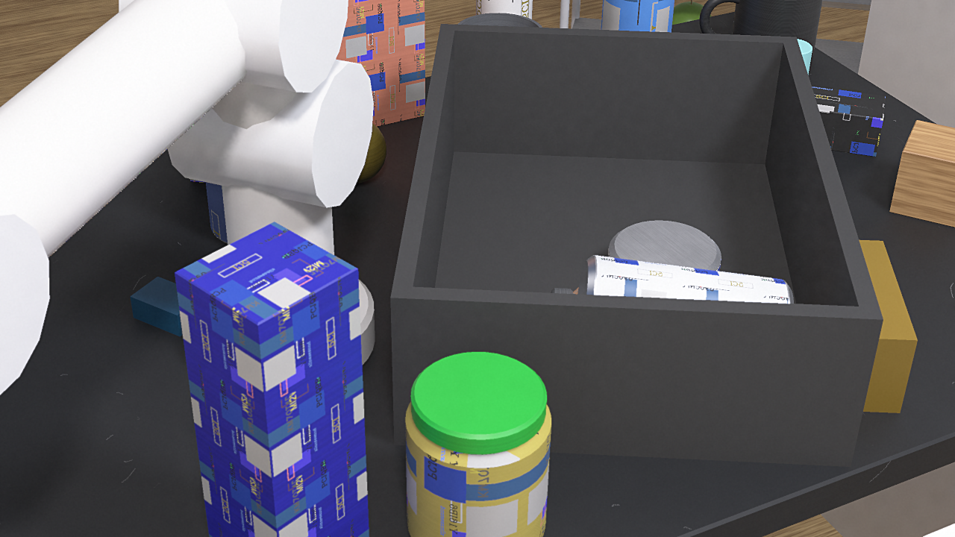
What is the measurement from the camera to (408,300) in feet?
2.825

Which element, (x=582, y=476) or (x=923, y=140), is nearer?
(x=582, y=476)

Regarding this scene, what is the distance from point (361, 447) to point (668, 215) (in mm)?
461

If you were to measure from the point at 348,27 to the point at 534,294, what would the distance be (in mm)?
444

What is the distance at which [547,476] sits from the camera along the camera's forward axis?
2.724 ft

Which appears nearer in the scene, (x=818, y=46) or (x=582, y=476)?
(x=582, y=476)

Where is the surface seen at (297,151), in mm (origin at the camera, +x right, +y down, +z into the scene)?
(-111, -72, 861)

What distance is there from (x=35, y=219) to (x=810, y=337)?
460 millimetres

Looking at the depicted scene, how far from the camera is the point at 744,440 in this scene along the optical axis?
910mm

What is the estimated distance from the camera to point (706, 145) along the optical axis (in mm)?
1228

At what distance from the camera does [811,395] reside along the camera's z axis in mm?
886

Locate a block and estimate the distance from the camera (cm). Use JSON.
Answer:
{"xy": [158, 306], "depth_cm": 102.0}

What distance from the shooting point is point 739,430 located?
2.970 feet

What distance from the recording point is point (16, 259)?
673mm

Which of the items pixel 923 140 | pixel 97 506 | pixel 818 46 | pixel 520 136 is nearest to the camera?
pixel 97 506

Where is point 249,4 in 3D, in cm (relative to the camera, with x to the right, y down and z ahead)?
(-12.7, -14.7, 78.1)

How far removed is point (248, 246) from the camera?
28.90 inches

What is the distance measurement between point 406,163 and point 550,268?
20.3 cm
